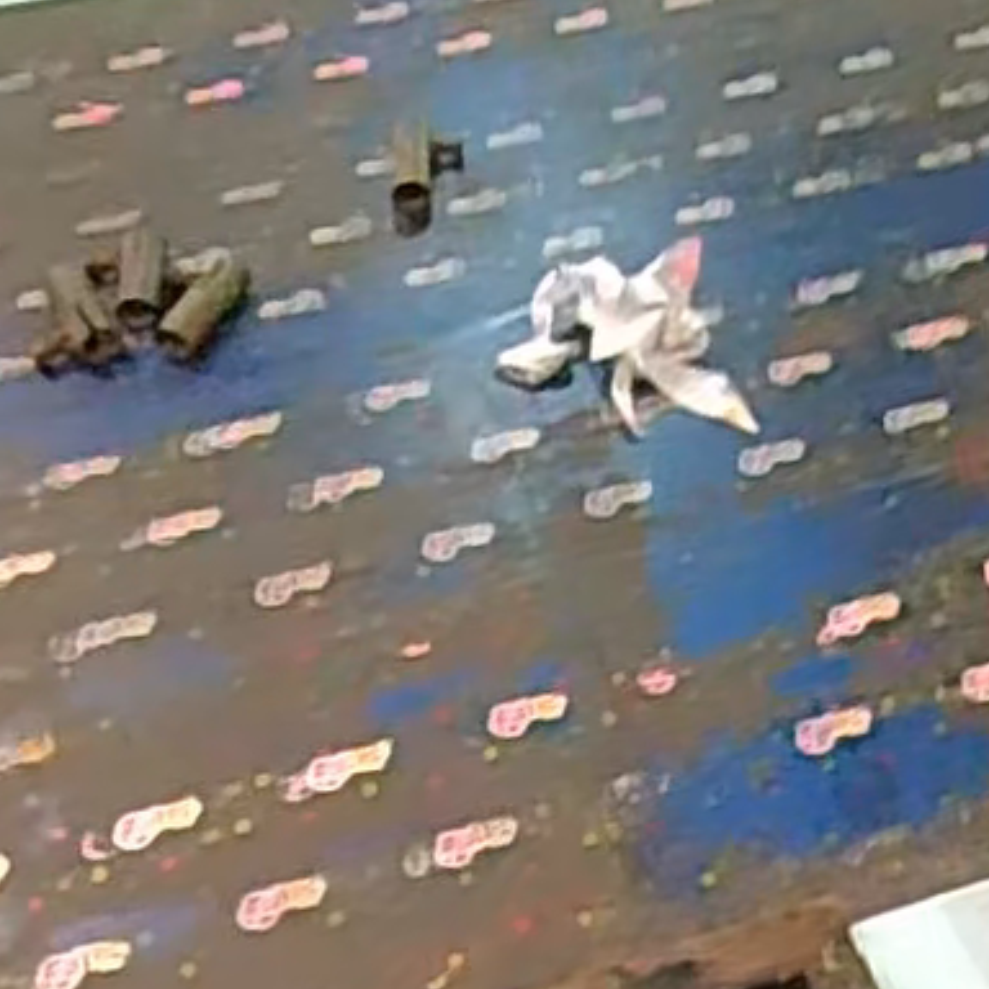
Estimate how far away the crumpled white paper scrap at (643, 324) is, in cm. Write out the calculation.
Endpoints: (498, 374), (729, 376)
Actual size ≈ 11.3 cm
Apparent size = √((729 − 498)² + (376 − 374)²) = 231 px
Focal length ≈ 1630 px
Distance = focal length × actual size ÷ apparent size = 1630 × 11.3 ÷ 231 = 79.7 cm
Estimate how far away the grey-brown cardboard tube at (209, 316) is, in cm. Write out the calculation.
Endpoints: (241, 261), (167, 355)
Actual size ≈ 6.0 cm
Apparent size = √((241 − 167)² + (355 − 261)²) = 120 px
Distance = focal length × actual size ÷ apparent size = 1630 × 6.0 ÷ 120 = 81.5 cm
